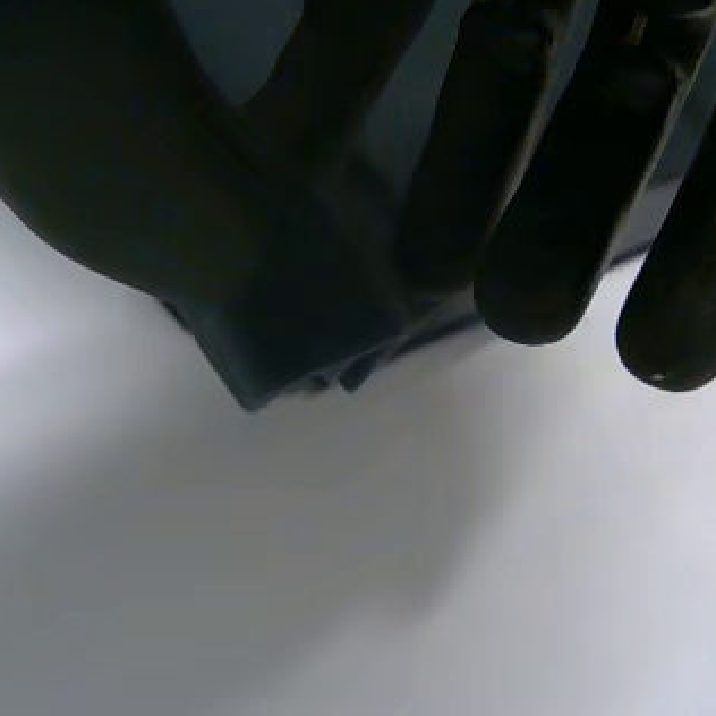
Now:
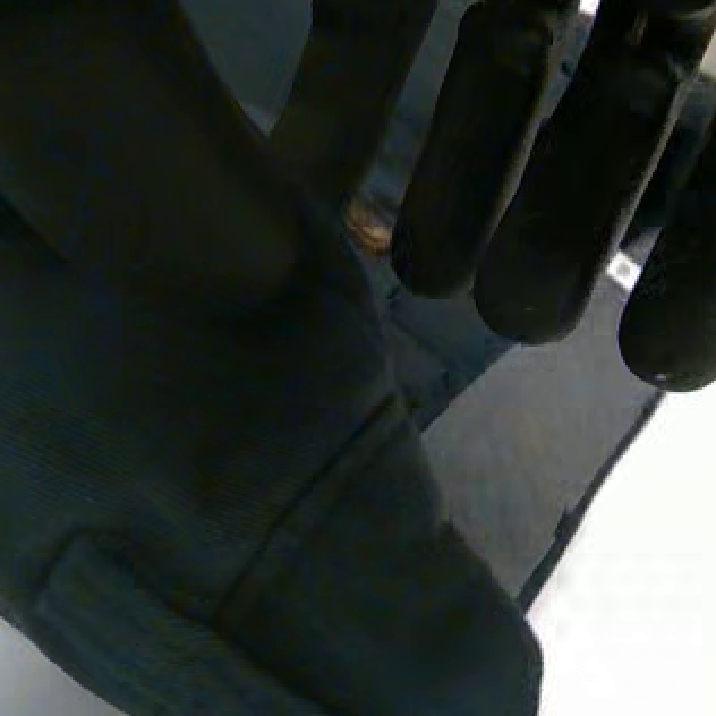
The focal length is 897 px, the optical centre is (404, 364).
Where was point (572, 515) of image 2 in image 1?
hidden
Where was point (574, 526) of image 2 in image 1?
hidden
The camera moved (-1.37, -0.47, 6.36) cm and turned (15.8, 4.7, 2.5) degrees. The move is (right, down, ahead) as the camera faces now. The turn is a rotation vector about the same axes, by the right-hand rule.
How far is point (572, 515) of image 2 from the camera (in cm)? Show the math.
Same point in image 1: hidden, so can't triangulate
Depth by eye ≈ 22.4 cm
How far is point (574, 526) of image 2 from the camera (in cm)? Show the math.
Same point in image 1: hidden, so can't triangulate
Depth by eye ≈ 22.2 cm
